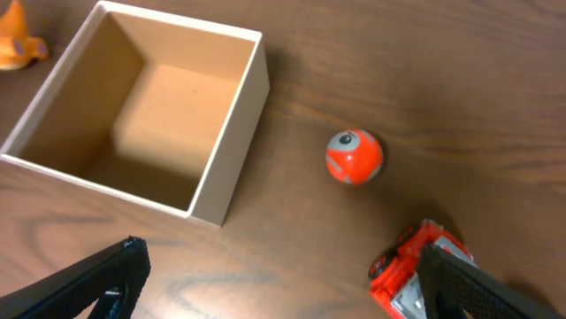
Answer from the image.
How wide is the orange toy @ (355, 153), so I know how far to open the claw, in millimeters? 56
